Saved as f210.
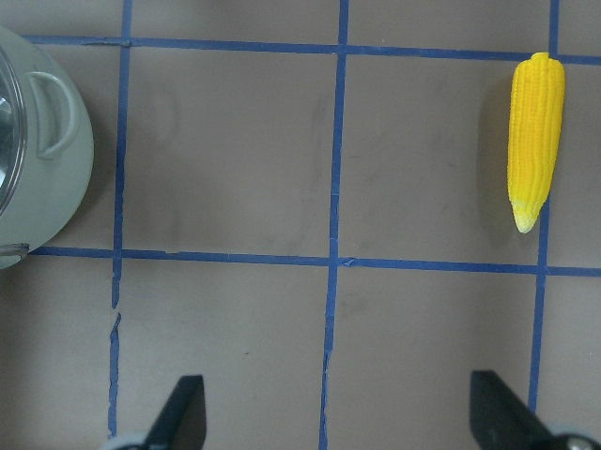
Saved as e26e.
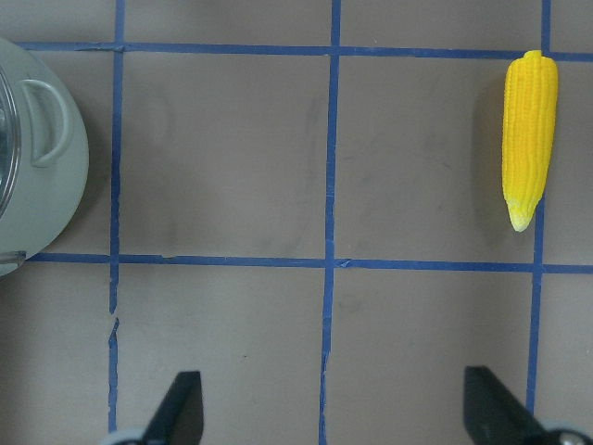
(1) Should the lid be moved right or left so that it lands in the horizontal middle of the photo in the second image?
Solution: right
